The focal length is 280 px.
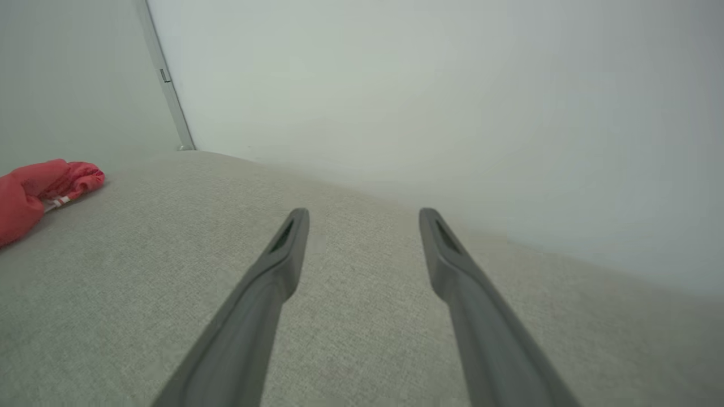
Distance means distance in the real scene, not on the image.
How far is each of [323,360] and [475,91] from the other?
39.7cm

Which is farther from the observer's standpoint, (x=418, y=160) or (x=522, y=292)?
(x=418, y=160)

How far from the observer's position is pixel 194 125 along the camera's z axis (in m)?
0.822

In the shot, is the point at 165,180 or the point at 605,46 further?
the point at 165,180

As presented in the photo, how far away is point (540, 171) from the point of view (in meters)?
0.406

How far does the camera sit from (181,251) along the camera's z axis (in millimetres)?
268

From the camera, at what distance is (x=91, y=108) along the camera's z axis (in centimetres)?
65.1

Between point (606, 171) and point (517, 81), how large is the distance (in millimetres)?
172

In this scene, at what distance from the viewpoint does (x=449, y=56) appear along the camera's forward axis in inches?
15.81

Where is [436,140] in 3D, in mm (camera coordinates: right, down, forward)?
(125, -101, 466)

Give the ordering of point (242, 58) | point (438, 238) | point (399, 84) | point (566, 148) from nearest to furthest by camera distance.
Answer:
1. point (438, 238)
2. point (566, 148)
3. point (399, 84)
4. point (242, 58)

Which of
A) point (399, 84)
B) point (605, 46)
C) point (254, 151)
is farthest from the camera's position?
point (254, 151)

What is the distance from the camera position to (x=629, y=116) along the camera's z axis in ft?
1.076

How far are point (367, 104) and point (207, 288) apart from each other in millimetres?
393

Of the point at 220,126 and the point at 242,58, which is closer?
the point at 242,58

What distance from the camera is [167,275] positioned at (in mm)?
241

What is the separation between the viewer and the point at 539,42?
13.49 inches

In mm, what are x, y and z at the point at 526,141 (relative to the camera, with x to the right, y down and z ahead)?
(239, -86, 399)

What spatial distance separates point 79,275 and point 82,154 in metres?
0.637

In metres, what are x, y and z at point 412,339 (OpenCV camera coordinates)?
(0.036, 0.098, 0.193)

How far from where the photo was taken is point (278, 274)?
8.1 cm

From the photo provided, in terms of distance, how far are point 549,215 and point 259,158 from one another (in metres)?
0.653

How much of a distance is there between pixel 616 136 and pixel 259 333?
0.462 m
